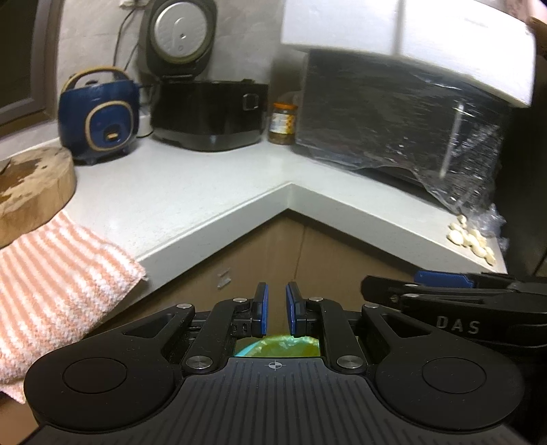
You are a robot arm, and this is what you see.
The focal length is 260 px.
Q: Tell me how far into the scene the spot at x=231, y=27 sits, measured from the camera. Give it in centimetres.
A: 69.5 cm
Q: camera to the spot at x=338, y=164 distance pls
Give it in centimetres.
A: 57.6 cm
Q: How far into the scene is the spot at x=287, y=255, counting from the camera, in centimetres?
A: 54.5 cm
